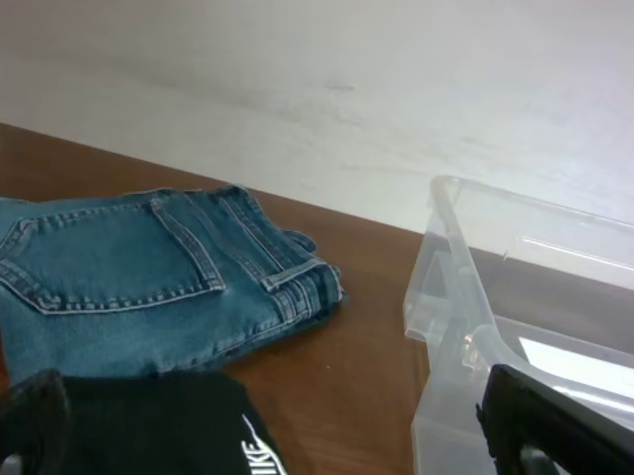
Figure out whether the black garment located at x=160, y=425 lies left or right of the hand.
left

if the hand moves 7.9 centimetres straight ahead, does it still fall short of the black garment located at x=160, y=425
yep

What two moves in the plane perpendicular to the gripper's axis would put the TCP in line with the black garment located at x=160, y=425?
6.8 centimetres left and 13.0 centimetres down

